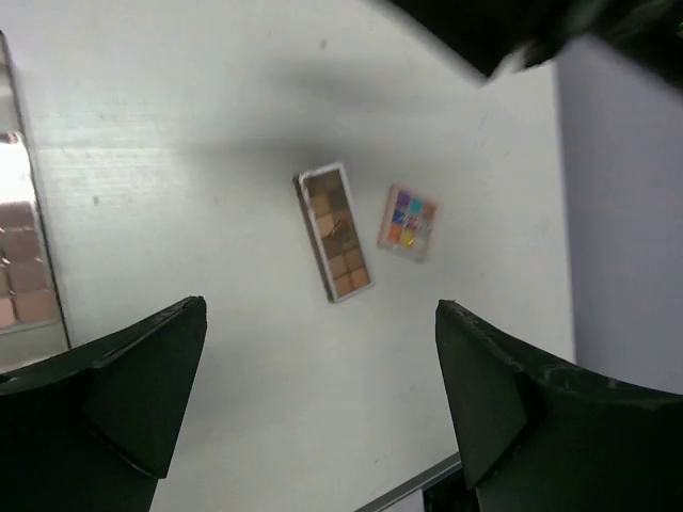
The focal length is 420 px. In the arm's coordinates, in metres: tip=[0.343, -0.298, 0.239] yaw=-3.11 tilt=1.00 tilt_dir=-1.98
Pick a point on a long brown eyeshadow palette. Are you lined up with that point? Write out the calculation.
Long brown eyeshadow palette: at (323, 187)
Spot straight below the gripper: (175, 274)
Offset right in the picture ≈ 0.136 m
Offset up in the picture ≈ 0.081 m
Picture right, in the arm's axes = (cos(yaw), sin(yaw)) = (cos(-3.11), sin(-3.11)) = (-1.000, -0.032)
Picture up, in the arm's axes = (-sin(yaw), cos(yaw)) = (0.032, -1.000)
Move = offset right * picture right + offset up * picture up = 0.136 * (-1.000, -0.032) + 0.081 * (0.032, -1.000) = (-0.133, -0.085) m
Target = tip + move = (0.343, -0.298) + (-0.133, -0.085) = (0.210, -0.383) m
Length of the move = sqrt((-0.133)^2 + (-0.085)^2) = 0.158 m
Lined up (within 0.02 m)? 0.158 >= 0.02, so no
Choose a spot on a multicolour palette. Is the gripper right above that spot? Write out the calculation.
Multicolour palette: at (407, 232)
Spot straight below the gripper: (175, 274)
Offset right in the picture ≈ 0.241 m
Offset up in the picture ≈ 0.040 m
Picture right, in the arm's axes = (cos(yaw), sin(yaw)) = (cos(-3.11), sin(-3.11)) = (-1.000, -0.032)
Picture up, in the arm's axes = (-sin(yaw), cos(yaw)) = (0.032, -1.000)
Move = offset right * picture right + offset up * picture up = 0.241 * (-1.000, -0.032) + 0.040 * (0.032, -1.000) = (-0.240, -0.048) m
Target = tip + move = (0.343, -0.298) + (-0.240, -0.048) = (0.103, -0.346) m
Length of the move = sqrt((-0.240)^2 + (-0.048)^2) = 0.245 m
Lined up (within 0.02 m)? 0.245 >= 0.02, so no
